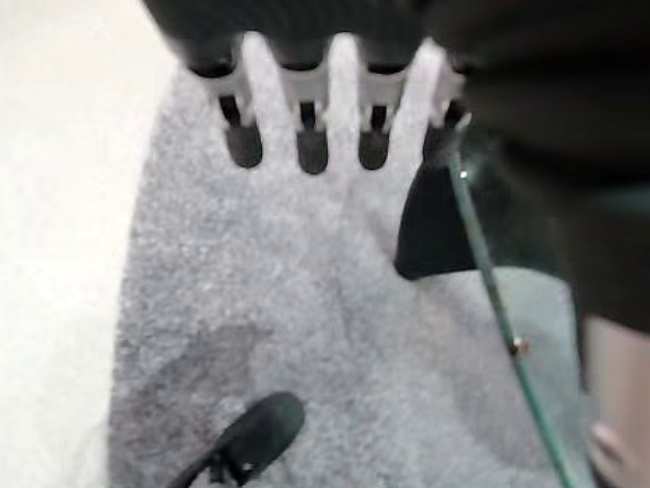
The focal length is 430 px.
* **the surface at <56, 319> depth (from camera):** 59.8 cm
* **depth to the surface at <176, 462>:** 54.8 cm
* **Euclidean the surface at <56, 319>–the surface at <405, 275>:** 49.9 cm
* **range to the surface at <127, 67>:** 74.7 cm
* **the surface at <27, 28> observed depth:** 74.3 cm
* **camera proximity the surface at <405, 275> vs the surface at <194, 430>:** the surface at <194, 430>
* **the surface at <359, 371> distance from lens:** 62.3 cm
